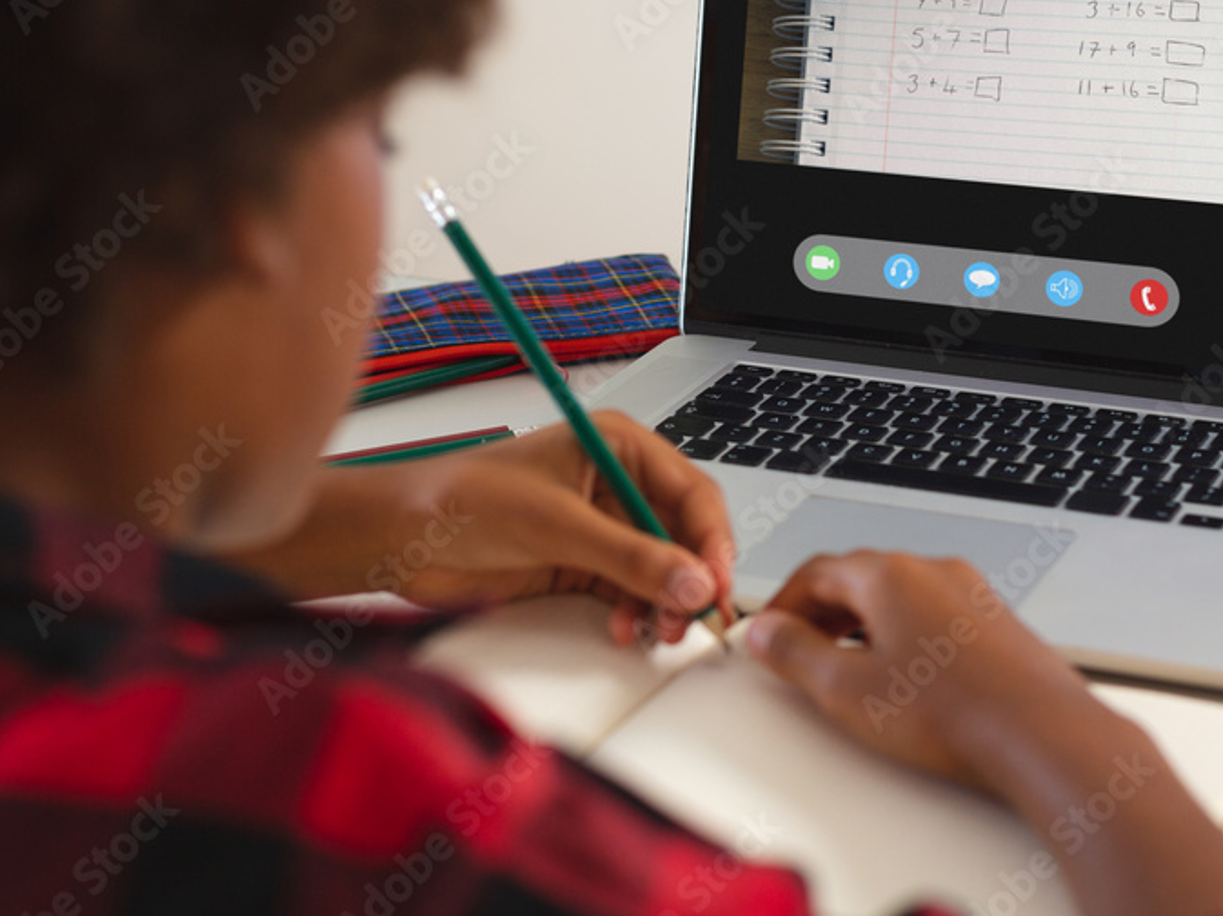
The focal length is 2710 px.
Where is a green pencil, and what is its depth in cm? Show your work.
Location: (551, 377)
Opposite edges: (424, 184), (725, 646)
Size in the image = √((725 - 424)² + (646 - 184)²) = 551 px
Real size ≈ 18.3 cm
Distance = focal length · real size / size in the image = 2710 · 18.3 / 551 = 90.0 cm
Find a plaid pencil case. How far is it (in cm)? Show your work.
Location: (549, 306)
Opposite edges: (364, 360), (676, 291)
Size in the image = √((676 - 364)² + (360 - 291)²) = 320 px
Real size ≈ 13.7 cm
Distance = focal length · real size / size in the image = 2710 · 13.7 / 320 = 116.0 cm
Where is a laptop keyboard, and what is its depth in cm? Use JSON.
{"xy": [1029, 453], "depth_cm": 101.0}
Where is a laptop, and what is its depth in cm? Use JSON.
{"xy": [1118, 202], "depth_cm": 107.8}
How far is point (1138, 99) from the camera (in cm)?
107.0
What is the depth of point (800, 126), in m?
1.119
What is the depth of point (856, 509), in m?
0.970
